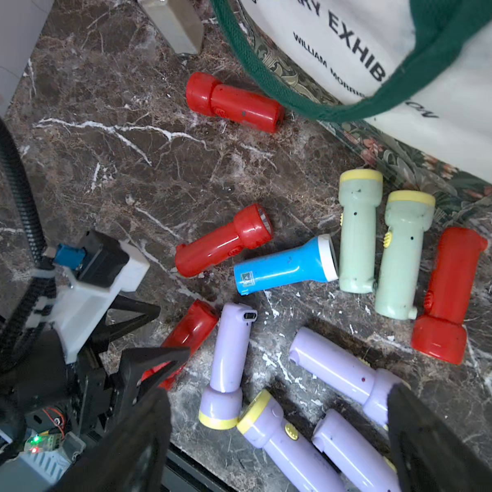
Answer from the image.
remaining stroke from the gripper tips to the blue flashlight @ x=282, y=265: 19.7cm
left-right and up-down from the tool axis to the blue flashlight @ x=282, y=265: right: 0.3cm, then down: 6.6cm
